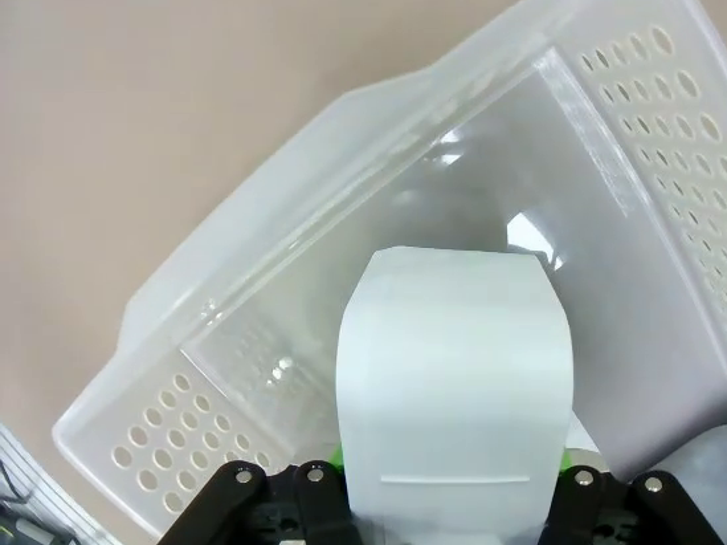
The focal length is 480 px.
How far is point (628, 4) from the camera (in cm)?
13.1
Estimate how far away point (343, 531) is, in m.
0.084
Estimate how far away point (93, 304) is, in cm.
19.3
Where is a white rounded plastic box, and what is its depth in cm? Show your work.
Position in the image: (453, 382)
Edge pixels: (338, 410), (571, 410)
Apparent size = 571 - 338 = 233 px
True size: about 4.3 cm
Depth = focal length * true size / apparent size = 480 * 4.3 / 233 = 8.9 cm
